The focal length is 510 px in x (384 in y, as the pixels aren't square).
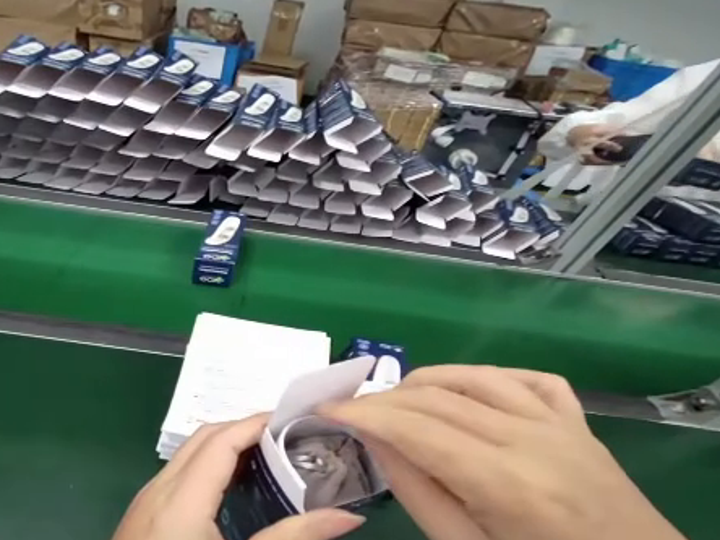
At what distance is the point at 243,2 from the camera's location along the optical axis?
3.716 metres

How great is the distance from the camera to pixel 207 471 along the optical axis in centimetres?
18.4

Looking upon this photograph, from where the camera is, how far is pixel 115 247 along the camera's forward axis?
2.006ft

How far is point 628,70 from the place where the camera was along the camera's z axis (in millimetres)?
3887

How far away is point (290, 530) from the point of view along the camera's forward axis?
0.586 ft

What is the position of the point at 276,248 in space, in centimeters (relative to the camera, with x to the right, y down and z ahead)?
(-11.8, -3.7, 70.4)

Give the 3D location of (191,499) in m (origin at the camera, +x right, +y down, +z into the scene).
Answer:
(-0.063, 0.117, 0.175)

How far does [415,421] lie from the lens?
18.6cm

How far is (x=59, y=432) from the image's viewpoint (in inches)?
12.77

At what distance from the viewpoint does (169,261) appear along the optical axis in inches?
24.12

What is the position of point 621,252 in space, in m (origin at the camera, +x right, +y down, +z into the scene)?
(0.441, -0.031, 1.077)

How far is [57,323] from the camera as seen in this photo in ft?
1.413
